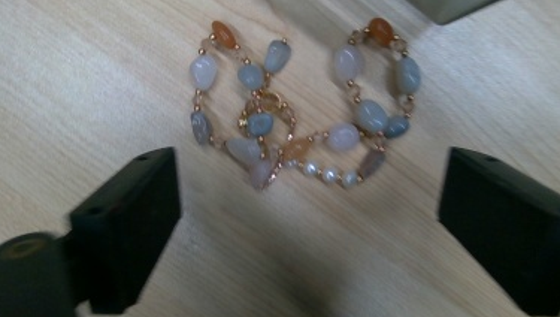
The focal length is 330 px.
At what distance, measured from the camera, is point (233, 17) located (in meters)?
0.11

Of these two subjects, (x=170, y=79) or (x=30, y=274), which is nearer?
(x=30, y=274)

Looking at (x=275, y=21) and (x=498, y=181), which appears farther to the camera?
(x=275, y=21)

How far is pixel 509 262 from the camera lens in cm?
6.8

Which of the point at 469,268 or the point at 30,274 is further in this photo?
the point at 469,268

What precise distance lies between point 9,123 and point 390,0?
0.14 metres

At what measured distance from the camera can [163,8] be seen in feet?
0.35

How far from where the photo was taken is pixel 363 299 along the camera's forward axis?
122 mm

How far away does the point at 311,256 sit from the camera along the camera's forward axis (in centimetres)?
12.0

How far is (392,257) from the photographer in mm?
119

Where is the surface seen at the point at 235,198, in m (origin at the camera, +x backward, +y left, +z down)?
(-0.117, 0.016, 0.014)

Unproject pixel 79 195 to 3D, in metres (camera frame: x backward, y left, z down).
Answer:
(-0.118, 0.073, 0.013)

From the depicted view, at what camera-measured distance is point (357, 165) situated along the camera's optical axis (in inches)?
4.48

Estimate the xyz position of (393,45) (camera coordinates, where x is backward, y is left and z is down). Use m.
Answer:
(-0.106, -0.037, -0.037)

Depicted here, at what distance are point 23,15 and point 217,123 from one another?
75mm

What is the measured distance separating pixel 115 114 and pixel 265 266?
76mm

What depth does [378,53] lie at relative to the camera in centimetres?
10.7

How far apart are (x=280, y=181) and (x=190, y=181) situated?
0.105 feet

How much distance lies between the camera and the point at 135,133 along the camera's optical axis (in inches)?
4.50

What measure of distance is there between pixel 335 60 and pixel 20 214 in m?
0.13
